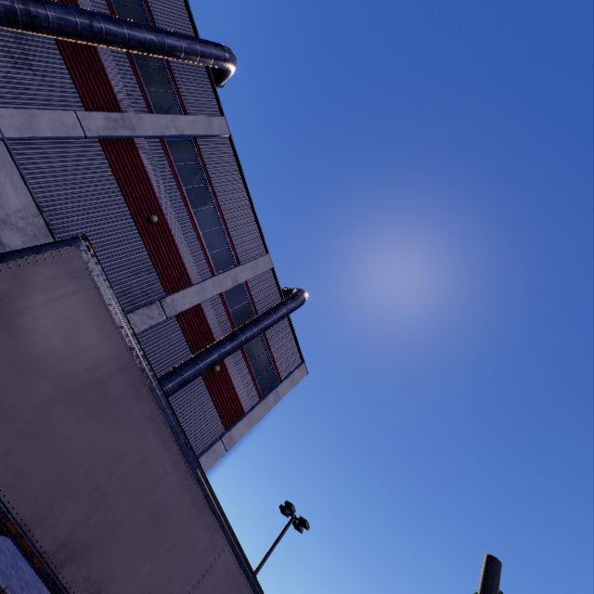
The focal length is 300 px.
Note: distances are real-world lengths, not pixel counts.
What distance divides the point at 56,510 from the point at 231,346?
31.5 feet

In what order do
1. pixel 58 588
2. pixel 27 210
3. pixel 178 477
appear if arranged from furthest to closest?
pixel 27 210 → pixel 178 477 → pixel 58 588

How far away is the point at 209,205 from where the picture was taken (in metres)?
16.2

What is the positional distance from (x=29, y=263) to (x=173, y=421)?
4.03 m

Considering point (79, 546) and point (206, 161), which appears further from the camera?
point (206, 161)

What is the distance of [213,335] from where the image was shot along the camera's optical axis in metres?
15.9

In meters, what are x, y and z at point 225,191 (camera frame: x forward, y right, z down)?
(16.80, -4.07, -5.96)

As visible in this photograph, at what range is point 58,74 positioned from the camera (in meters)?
11.4

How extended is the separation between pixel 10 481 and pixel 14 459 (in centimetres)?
31

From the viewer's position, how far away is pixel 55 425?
505cm

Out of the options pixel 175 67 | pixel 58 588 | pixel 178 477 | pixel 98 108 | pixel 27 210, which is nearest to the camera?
pixel 58 588

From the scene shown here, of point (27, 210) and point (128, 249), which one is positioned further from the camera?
point (128, 249)

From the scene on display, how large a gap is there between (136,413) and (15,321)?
8.66 feet

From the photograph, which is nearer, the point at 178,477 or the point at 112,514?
the point at 112,514

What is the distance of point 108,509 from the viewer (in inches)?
217

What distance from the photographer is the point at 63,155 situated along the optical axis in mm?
11383

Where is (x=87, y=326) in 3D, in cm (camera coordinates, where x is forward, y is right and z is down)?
(548, -386, 54)

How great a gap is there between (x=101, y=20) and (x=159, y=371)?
545 inches

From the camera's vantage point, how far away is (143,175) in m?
13.5

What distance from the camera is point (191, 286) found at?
1488cm

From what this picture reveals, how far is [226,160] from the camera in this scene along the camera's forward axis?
668 inches

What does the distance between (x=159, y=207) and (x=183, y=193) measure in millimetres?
1557

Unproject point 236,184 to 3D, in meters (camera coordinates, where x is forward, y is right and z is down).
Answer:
(17.39, -3.56, -6.60)
